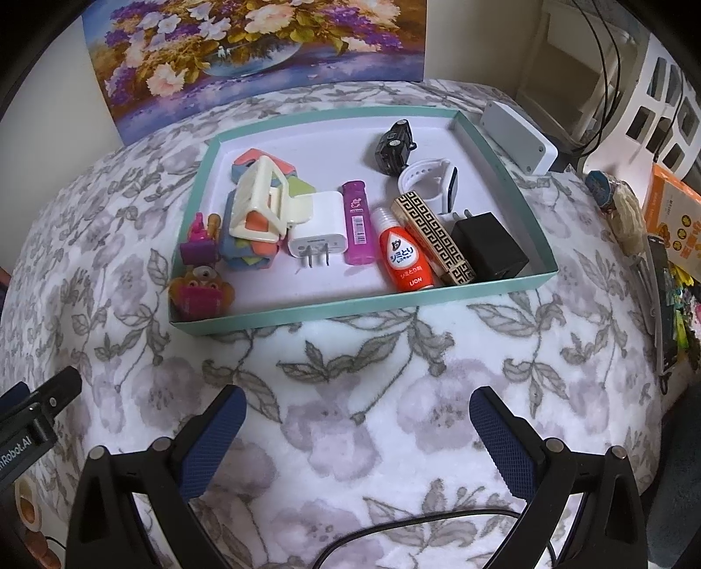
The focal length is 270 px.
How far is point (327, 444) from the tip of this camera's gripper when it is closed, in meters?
0.061

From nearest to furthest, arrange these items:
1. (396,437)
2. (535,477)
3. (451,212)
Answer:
(535,477), (396,437), (451,212)

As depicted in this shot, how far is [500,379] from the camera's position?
0.551 feet

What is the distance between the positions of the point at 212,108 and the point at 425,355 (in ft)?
1.671

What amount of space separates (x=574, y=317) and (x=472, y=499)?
0.176m

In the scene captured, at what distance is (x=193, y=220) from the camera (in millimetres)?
200

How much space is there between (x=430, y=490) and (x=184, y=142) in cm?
49.8

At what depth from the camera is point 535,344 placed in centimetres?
17.6

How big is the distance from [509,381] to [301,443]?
15.2 centimetres

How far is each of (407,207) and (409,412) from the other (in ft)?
0.464

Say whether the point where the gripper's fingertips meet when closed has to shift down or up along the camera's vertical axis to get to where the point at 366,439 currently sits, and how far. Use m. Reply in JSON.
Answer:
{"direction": "down", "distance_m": 0.048}

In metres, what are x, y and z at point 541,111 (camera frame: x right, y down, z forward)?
(0.374, -0.395, 0.332)

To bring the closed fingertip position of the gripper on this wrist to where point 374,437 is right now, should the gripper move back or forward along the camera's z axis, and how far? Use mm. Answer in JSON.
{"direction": "forward", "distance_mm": 28}

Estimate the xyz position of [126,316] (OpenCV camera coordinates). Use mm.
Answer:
(-221, 8, 190)

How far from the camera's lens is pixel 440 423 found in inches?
6.27

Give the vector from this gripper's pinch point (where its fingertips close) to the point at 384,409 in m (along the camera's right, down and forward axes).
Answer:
(0.017, 0.029, 0.035)

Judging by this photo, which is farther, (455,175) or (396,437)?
(455,175)

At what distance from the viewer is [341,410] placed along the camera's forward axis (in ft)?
0.539

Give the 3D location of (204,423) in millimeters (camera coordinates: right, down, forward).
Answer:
(-50, 38, 73)

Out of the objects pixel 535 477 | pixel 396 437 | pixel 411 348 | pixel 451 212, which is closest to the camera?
pixel 535 477

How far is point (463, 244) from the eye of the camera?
0.183 m

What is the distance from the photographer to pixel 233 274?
199 millimetres

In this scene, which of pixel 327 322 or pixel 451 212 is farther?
pixel 451 212

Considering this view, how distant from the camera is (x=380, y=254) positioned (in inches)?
7.66

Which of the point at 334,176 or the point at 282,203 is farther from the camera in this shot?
the point at 334,176

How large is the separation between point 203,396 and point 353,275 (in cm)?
14.4

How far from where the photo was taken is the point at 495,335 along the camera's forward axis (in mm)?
180
